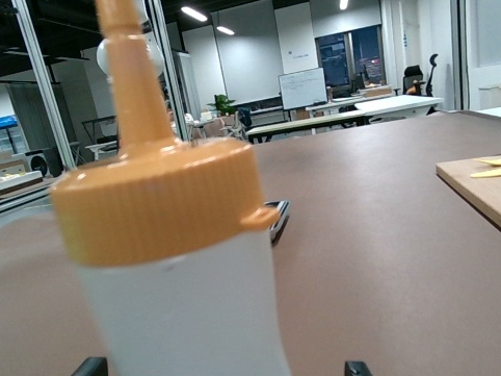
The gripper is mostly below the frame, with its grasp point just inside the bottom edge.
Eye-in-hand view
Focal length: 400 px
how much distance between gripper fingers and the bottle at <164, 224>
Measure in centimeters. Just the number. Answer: 10.1
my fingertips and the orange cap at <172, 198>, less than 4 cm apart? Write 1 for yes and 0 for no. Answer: 0
